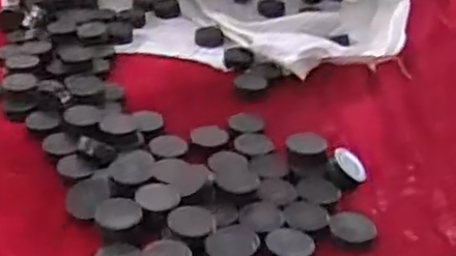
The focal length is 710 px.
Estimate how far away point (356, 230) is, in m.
0.51
